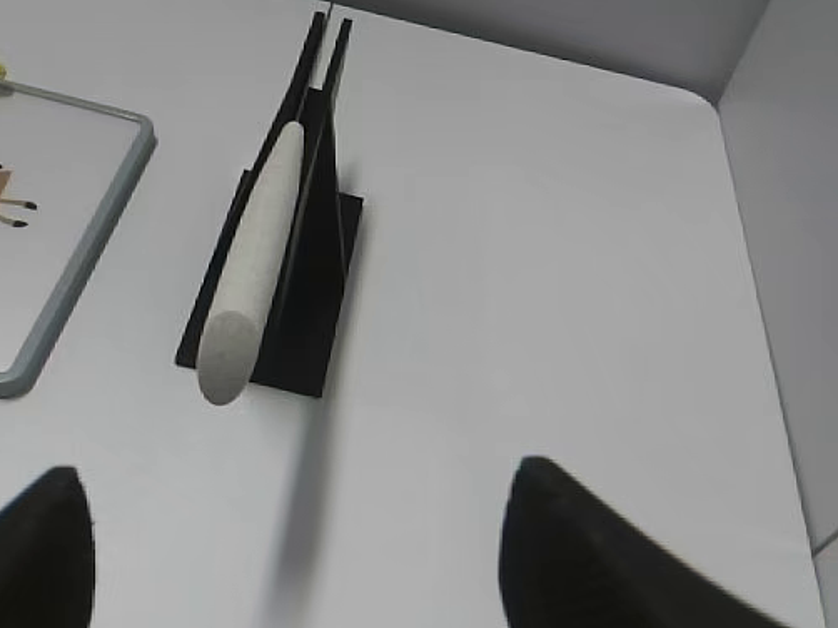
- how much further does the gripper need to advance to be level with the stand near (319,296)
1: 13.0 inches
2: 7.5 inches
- 1: 13.0 inches
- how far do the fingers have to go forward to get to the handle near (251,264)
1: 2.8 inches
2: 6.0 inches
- 2: 6.0 inches
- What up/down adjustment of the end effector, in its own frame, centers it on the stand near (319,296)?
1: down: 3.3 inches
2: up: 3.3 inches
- 1: down: 3.3 inches
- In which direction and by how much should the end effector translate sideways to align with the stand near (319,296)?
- Right: 0.6 inches.
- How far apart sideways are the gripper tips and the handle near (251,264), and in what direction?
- Left: 0.6 inches.
